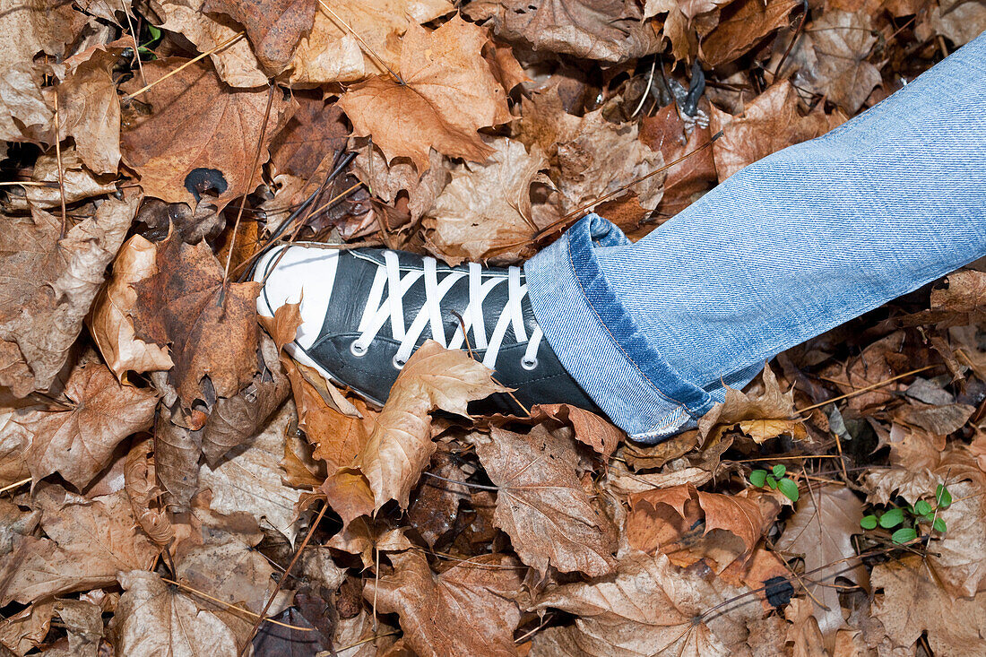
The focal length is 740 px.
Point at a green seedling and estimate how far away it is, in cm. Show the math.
Location: (911, 517)
Edge pixels: (863, 528), (950, 504)
Apparent span = sqrt((950 - 863)^2 + (528 - 504)^2) = 90 px
Real span ≈ 5.7 cm
Distance = focal length * real span / apparent span = 740 * 5.7 / 90 = 46.9 cm
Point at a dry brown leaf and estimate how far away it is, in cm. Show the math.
Location: (644, 614)
Edge pixels: (536, 608), (759, 608)
Apparent span = 759 - 536 = 223 px
Real span ≈ 12.2 cm
Distance = focal length * real span / apparent span = 740 * 12.2 / 223 = 40.5 cm
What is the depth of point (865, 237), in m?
0.322
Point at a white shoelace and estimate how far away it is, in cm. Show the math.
Location: (433, 312)
Edge pixels: (367, 304), (540, 327)
Apparent span = sqrt((540 - 367)^2 + (327 - 304)^2) = 175 px
Real span ≈ 9.8 cm
Distance = focal length * real span / apparent span = 740 * 9.8 / 175 = 41.4 cm
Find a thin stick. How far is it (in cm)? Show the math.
Location: (232, 607)
Edge pixels: (159, 575), (313, 630)
Apparent span = sqrt((313 - 159)^2 + (630 - 575)^2) = 164 px
Real span ≈ 8.7 cm
Distance = focal length * real span / apparent span = 740 * 8.7 / 164 = 39.3 cm
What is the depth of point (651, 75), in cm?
49.4
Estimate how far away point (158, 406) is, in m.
0.382
